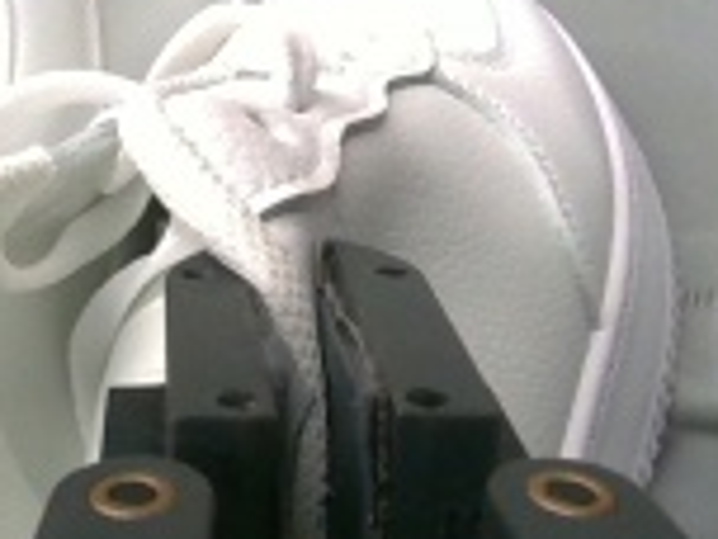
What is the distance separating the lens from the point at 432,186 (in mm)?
162

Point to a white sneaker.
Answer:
(484, 148)

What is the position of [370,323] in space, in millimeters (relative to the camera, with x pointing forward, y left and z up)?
(94, -1, -5)

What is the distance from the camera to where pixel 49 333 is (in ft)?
0.523

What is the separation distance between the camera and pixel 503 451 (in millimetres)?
83

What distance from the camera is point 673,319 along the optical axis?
0.654 ft

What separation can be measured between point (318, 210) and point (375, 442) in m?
0.057

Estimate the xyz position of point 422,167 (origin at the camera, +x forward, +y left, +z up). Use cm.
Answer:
(16.3, -0.9, 1.6)

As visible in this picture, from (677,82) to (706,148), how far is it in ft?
0.073

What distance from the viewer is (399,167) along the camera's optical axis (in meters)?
0.159

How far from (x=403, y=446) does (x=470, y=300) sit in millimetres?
83

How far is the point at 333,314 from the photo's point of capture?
0.101 metres

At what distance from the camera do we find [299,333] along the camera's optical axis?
0.109 meters

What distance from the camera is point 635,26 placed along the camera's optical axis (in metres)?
0.260
